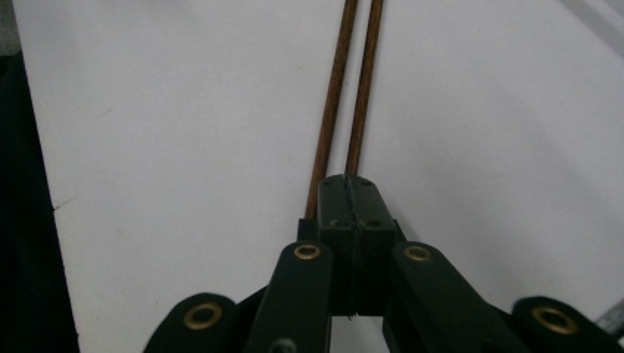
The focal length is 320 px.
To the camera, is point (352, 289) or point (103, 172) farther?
point (103, 172)

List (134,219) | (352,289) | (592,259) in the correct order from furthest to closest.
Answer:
(134,219), (592,259), (352,289)

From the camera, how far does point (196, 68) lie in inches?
5.87

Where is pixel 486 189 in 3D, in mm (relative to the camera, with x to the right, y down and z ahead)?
(63, 5, 116)

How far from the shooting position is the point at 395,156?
0.406 ft

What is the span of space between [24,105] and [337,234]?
0.853 ft

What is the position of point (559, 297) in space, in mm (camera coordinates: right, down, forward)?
(79, 39, 101)

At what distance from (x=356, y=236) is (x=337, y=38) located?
10.6cm

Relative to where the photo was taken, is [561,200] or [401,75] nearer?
[561,200]

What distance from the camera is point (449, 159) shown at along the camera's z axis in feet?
0.397

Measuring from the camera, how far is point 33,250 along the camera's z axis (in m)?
0.184

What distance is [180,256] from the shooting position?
0.118m

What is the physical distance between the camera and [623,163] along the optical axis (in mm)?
114

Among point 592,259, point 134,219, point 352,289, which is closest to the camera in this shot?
point 352,289

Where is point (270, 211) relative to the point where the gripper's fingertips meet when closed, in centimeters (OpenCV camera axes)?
(-2.5, 0.6, 0.8)

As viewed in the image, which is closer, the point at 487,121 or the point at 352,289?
the point at 352,289

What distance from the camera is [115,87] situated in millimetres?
149

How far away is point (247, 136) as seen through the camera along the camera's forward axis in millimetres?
133

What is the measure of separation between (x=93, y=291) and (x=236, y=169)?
68 mm

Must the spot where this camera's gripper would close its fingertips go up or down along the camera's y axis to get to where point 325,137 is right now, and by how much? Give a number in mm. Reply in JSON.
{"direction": "up", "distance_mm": 22}

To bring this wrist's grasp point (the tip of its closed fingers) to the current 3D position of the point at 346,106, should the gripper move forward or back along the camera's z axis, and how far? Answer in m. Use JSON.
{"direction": "forward", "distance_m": 0.021}

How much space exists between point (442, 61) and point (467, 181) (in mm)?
55

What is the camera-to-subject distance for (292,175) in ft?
0.410

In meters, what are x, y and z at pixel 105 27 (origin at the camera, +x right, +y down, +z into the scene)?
(-0.107, -0.077, 0.164)

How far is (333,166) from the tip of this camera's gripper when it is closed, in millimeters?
16

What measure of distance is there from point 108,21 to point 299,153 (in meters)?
0.130

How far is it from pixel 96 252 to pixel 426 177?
0.420 feet
